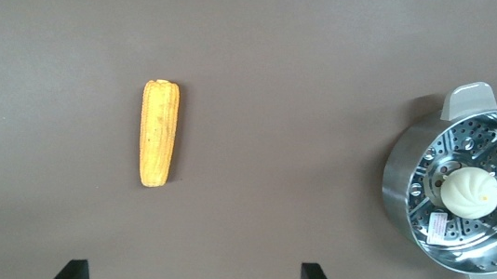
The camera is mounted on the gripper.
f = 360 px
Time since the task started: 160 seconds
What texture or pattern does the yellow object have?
Rows of kernels along its length

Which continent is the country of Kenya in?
Kenya is in Africa.

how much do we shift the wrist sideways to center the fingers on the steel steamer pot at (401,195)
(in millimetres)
270 millimetres right, roughly.

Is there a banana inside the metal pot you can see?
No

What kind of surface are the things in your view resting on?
A plain grey-brown flat surface

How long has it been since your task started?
160 seconds

